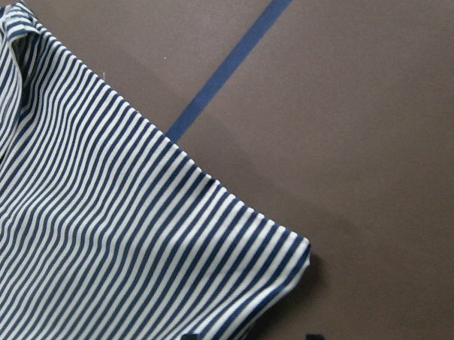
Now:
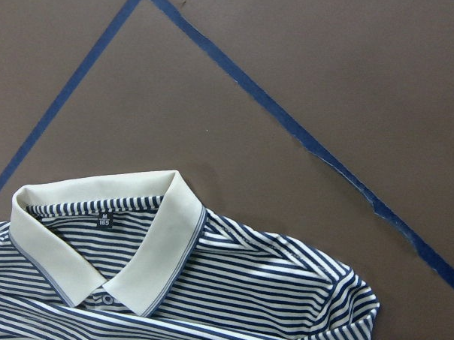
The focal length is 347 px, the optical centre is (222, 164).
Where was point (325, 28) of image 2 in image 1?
out of view
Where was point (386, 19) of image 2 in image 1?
out of view
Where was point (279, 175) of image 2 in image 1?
out of view
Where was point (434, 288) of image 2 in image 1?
out of view
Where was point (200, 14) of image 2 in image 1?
out of view
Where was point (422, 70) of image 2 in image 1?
out of view
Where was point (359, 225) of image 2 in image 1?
out of view
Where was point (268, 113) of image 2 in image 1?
out of view
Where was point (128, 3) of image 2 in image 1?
out of view
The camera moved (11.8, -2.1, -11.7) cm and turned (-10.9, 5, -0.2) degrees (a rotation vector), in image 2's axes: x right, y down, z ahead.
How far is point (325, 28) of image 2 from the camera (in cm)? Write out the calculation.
Match in image 1: out of view, so can't triangulate
Depth by eye ≈ 25.4 cm
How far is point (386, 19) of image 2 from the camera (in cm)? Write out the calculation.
Match in image 1: out of view, so can't triangulate
Depth by eye ≈ 24.3 cm
